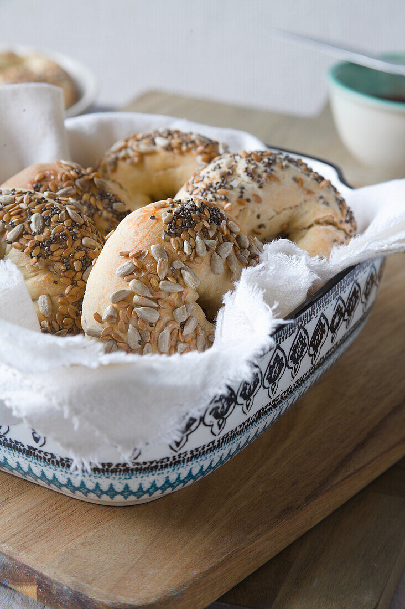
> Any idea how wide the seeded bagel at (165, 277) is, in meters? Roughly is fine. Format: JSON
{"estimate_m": 0.09}
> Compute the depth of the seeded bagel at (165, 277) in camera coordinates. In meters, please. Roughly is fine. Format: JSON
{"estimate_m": 0.47}
